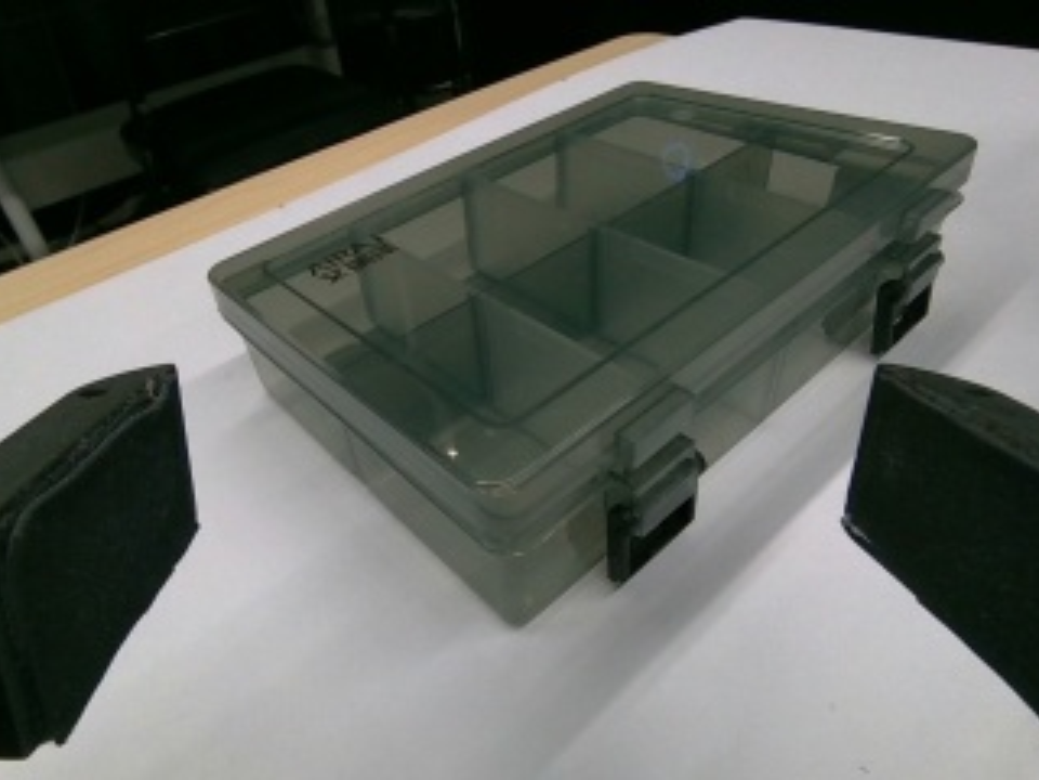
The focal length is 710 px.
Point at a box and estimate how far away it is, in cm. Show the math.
Position in the image: (595, 307)
Opposite edges: (336, 457), (966, 179)
Size in pixels = sqrt((966 - 336)**2 + (457 - 179)**2) = 689 px
Actual size ~ 20.5 cm
Depth = focal length * actual size / size in pixels = 710 * 20.5 / 689 = 21.1 cm
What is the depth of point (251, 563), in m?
0.184
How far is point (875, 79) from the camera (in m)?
0.396
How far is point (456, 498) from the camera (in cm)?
13.7
